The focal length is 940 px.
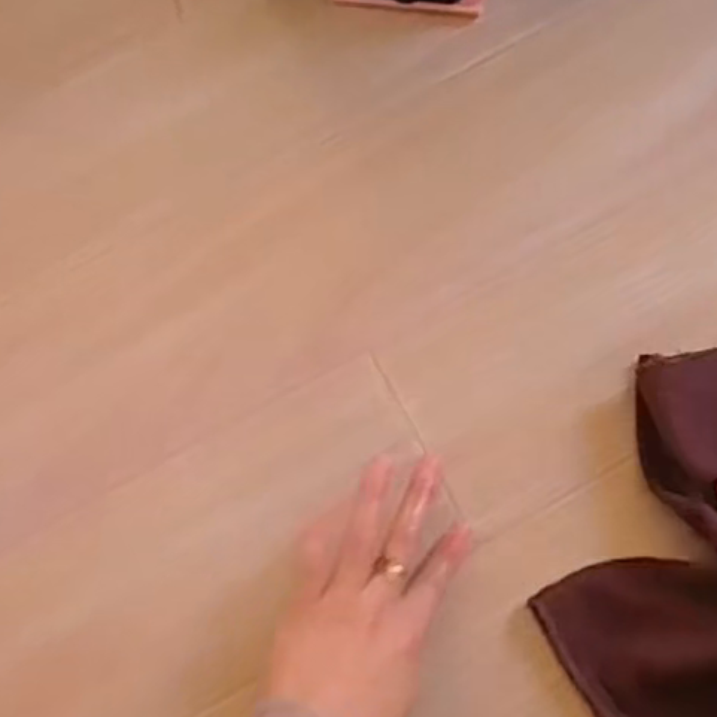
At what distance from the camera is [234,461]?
54.6 cm

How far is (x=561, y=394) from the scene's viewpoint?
1.768ft

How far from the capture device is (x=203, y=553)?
540mm

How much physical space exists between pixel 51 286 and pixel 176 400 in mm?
102

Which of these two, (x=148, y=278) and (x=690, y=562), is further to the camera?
(x=148, y=278)

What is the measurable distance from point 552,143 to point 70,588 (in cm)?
37.4

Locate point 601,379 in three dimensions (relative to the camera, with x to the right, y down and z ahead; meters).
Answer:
(0.142, 0.012, 0.537)

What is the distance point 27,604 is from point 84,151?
26.4 centimetres

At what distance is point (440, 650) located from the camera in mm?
508

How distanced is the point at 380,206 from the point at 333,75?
0.328 ft

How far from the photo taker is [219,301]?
1.841 feet

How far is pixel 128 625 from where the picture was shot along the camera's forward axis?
53.6 centimetres

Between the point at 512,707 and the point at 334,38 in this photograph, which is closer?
the point at 512,707

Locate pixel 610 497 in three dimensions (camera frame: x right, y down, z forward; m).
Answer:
(0.142, 0.078, 0.521)

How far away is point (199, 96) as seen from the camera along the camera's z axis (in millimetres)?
600

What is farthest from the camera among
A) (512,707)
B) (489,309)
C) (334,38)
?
(334,38)

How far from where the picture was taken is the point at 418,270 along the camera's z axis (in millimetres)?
558

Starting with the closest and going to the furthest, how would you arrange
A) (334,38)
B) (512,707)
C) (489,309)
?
(512,707), (489,309), (334,38)

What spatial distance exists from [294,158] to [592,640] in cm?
32.7

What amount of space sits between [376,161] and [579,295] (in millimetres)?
150

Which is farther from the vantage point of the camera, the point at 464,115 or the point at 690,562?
the point at 464,115

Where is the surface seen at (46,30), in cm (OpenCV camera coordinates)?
(-19.8, -21.2, 62.9)

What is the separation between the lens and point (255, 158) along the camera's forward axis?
58.4 cm
